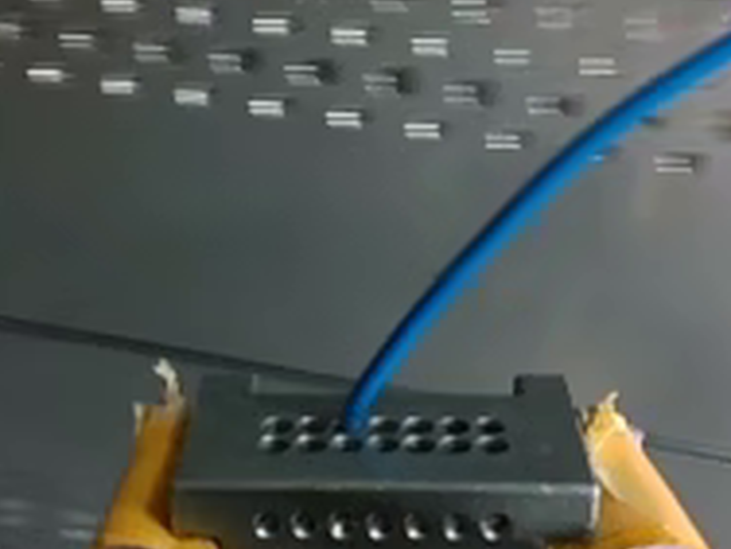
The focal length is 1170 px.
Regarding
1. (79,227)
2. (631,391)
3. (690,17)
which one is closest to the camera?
(690,17)

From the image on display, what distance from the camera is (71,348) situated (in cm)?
31.9

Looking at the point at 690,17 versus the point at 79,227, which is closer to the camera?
the point at 690,17

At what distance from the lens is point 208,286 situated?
0.31 metres

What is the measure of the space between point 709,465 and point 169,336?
0.467 ft

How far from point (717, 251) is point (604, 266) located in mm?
26

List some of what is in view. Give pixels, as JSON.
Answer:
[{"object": "grey connector", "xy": [382, 461]}, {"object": "blue cable", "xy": [705, 64]}]

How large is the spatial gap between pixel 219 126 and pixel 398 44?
50 millimetres

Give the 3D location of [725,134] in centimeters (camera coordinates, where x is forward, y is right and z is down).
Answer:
(27.0, 8.3, -3.2)

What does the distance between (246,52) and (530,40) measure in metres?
0.07

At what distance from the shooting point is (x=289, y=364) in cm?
30.6

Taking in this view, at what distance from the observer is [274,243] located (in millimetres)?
300

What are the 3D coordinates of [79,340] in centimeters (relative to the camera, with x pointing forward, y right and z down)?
(32.0, -7.8, 1.8)

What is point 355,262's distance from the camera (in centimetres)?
29.6

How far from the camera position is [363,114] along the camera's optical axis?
0.29 meters

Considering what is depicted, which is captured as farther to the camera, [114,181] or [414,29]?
[114,181]

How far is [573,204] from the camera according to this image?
0.28 metres

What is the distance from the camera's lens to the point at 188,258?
0.31 metres
